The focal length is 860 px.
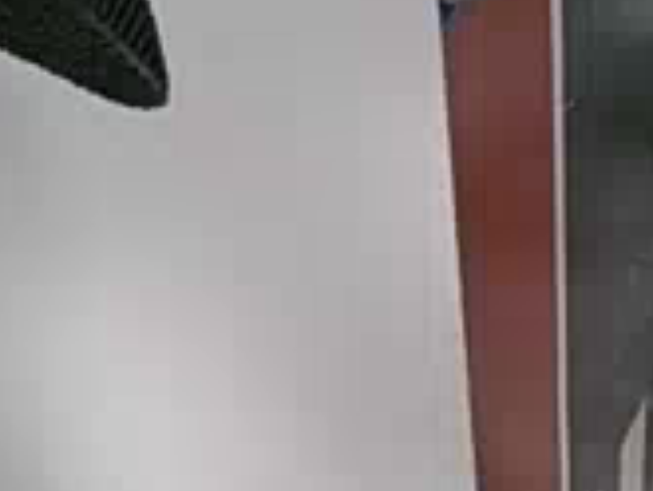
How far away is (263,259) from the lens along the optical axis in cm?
40.8

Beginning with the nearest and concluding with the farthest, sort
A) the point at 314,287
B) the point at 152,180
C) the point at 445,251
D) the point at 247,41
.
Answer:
the point at 152,180 < the point at 247,41 < the point at 314,287 < the point at 445,251

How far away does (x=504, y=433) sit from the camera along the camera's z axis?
3436mm

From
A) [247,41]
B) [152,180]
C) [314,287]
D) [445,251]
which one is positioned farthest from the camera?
[445,251]

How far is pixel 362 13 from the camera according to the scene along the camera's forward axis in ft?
1.496

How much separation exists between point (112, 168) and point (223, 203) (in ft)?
0.199

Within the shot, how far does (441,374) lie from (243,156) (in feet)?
0.828

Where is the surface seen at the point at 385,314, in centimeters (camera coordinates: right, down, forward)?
(3.6, 4.1, 50.7)

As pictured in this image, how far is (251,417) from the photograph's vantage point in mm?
411

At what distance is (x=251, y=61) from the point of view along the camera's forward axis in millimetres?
389

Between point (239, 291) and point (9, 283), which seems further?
point (239, 291)

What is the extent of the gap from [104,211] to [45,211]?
0.025 metres

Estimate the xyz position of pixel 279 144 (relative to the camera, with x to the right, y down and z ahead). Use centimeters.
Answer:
(-1.9, -4.5, 40.9)

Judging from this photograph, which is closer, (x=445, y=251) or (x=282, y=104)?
(x=282, y=104)

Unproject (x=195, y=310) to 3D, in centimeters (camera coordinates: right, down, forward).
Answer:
(-5.2, 2.8, 37.5)

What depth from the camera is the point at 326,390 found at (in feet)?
1.515

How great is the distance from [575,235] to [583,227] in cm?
11.3

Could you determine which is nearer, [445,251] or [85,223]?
[85,223]

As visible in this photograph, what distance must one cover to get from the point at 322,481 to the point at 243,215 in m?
0.163

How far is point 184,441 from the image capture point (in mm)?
374

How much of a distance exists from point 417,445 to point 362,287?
137 millimetres

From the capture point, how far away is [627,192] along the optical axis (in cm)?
410.3

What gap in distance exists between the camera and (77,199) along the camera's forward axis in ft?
1.053
